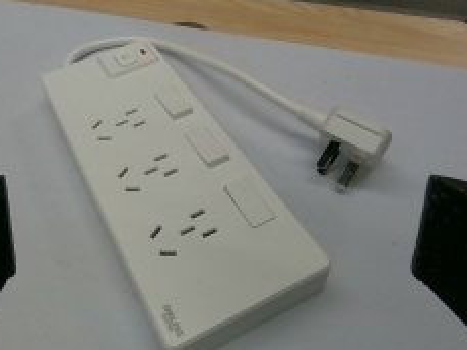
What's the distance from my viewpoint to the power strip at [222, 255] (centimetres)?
about 20.9 centimetres
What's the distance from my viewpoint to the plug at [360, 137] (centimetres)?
about 24.0 centimetres
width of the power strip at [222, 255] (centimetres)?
about 8.3 centimetres
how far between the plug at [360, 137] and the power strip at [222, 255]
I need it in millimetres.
about 102 millimetres
